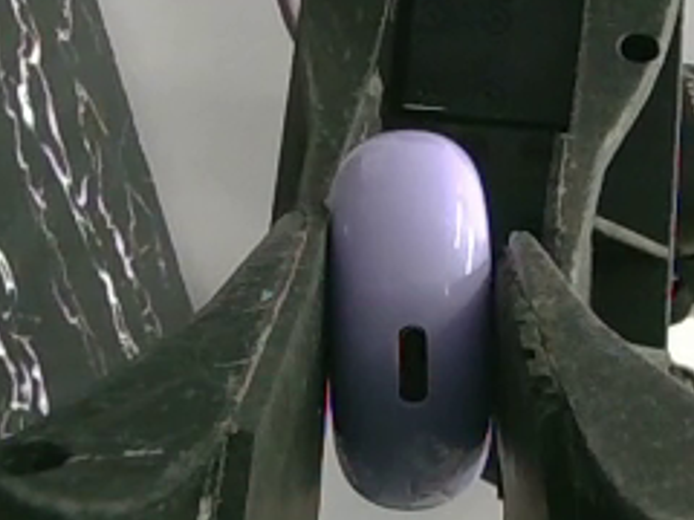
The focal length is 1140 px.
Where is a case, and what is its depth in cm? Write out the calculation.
Location: (409, 319)
Endpoints: (410, 131), (410, 509)
Apparent span = 509 − 131 = 378 px
Real span ≈ 4.6 cm
Depth = focal length × real span ÷ apparent span = 1140 × 4.6 ÷ 378 = 13.9 cm
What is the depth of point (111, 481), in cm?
6.7
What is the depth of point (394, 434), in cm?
13.2
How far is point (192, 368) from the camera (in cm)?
9.4
